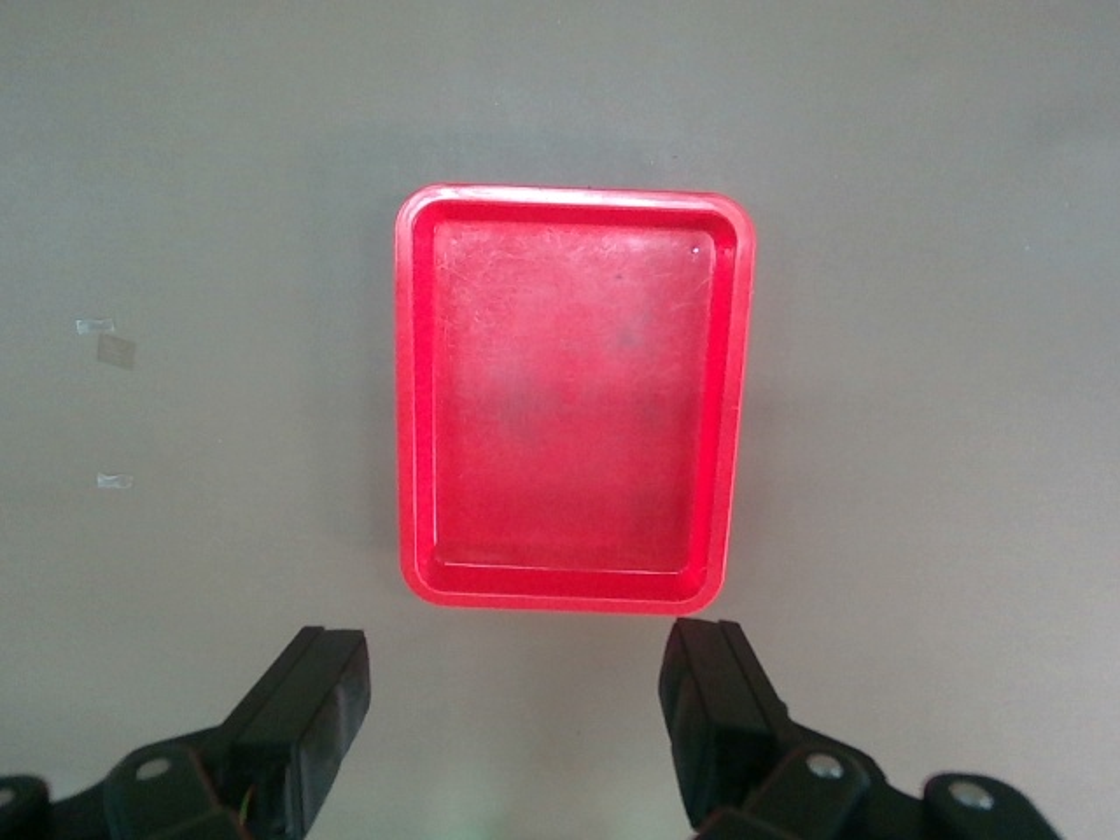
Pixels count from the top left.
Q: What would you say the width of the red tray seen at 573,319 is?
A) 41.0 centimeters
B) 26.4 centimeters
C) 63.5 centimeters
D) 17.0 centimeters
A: B
